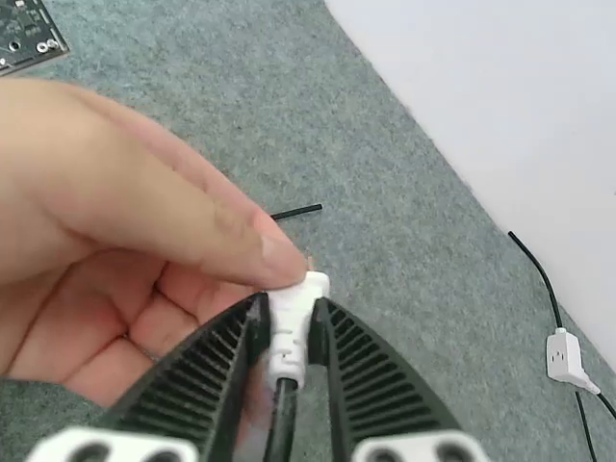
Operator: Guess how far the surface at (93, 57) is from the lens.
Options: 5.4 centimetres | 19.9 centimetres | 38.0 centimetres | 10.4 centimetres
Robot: 38.0 centimetres
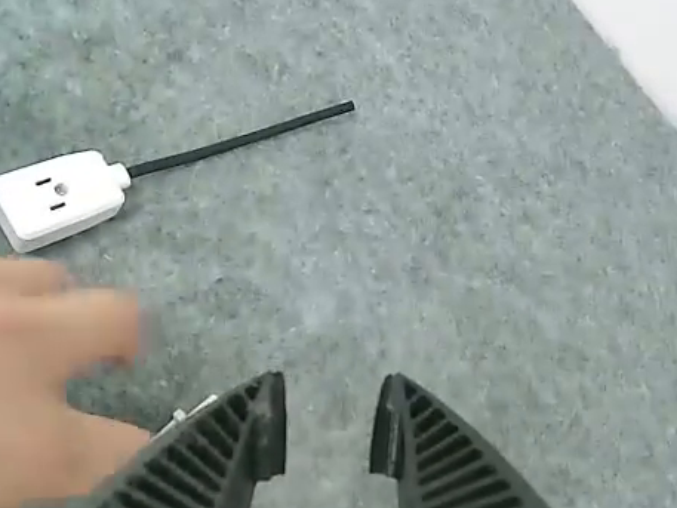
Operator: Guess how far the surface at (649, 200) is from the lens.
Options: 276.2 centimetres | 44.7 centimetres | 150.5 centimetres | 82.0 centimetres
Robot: 44.7 centimetres
